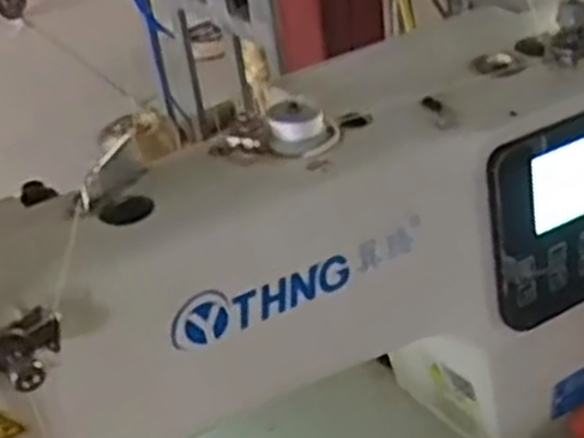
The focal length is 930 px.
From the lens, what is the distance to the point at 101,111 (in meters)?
2.521

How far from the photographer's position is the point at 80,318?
0.354 metres

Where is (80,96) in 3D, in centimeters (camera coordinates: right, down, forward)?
(-56.1, -32.4, 260.5)

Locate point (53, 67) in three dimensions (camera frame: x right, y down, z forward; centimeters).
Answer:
(-68.1, -43.0, 281.0)

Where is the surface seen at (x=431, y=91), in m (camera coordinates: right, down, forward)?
(0.068, -0.061, 0.453)

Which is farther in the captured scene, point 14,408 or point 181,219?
point 181,219

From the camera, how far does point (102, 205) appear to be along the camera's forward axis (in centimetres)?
39.5

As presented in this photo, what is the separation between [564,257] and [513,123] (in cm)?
7.9

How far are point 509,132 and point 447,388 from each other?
175mm

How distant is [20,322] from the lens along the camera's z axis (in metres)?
0.341

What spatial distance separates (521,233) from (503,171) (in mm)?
35

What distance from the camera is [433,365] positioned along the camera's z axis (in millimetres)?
527

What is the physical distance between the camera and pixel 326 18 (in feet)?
3.694

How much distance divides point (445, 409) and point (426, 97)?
205mm

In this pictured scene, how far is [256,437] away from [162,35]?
1.618 metres

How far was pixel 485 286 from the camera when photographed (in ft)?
1.463

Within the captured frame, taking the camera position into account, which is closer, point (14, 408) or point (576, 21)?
point (14, 408)

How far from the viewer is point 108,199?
0.398m

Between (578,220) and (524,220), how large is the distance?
39mm

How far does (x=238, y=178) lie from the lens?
410 millimetres
